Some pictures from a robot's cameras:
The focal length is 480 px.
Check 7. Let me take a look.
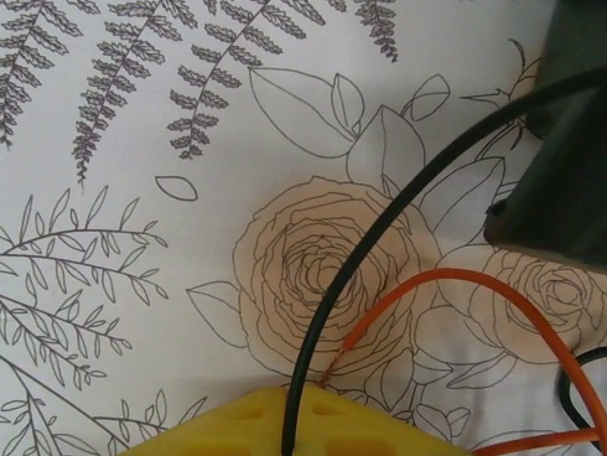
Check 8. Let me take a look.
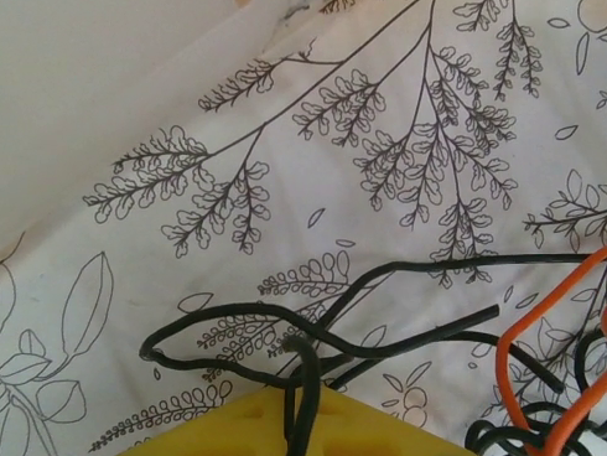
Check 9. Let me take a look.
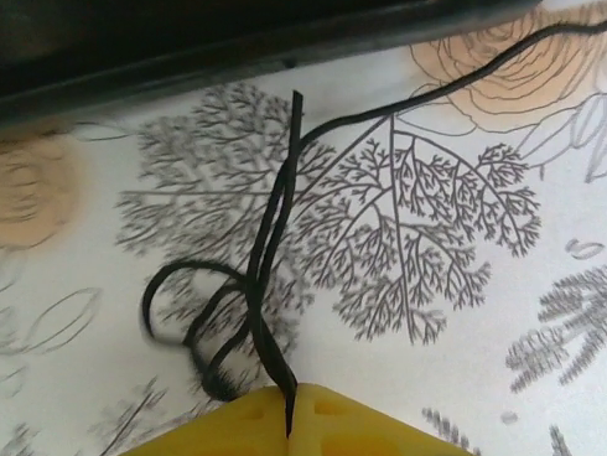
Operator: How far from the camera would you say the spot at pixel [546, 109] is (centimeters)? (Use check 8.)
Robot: 10.7 cm
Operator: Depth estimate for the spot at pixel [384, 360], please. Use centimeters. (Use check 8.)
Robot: 9.9 cm
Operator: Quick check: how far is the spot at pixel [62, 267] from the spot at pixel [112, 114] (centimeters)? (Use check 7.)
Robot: 3.3 cm
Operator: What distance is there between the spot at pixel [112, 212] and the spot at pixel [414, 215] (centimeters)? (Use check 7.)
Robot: 6.1 cm
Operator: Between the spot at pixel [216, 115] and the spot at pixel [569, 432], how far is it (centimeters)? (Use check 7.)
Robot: 9.2 cm
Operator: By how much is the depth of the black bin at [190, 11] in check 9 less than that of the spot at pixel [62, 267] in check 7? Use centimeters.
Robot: 3.7 cm
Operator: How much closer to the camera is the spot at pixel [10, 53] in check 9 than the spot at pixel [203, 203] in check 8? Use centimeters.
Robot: 3.6 cm
